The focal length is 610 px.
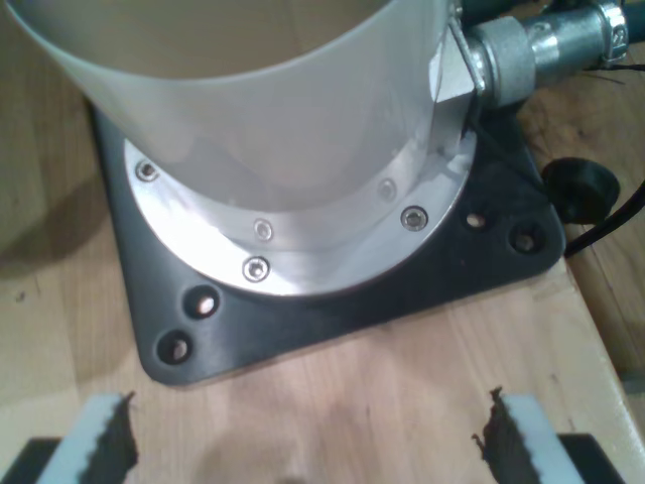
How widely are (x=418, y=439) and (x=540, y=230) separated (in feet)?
0.260

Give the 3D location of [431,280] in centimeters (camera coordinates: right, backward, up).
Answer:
(3.6, -20.4, -1.1)

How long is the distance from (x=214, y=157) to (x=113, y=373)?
0.112 meters

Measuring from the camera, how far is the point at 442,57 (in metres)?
0.169

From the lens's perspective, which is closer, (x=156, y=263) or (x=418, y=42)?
(x=418, y=42)

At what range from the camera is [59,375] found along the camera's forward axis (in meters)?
0.213

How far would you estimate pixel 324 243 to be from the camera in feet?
0.645

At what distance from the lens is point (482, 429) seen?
19.4cm

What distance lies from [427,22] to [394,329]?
0.109 metres

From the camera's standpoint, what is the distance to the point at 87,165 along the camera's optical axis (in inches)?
9.25

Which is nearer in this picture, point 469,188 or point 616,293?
point 469,188

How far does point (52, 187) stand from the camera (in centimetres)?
23.4

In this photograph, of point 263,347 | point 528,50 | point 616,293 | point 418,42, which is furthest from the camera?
point 616,293

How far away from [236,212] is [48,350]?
0.091 meters

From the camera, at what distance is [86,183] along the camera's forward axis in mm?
233

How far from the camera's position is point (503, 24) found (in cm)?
18.5

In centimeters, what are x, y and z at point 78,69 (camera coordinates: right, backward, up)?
(-4.4, -11.0, 3.2)
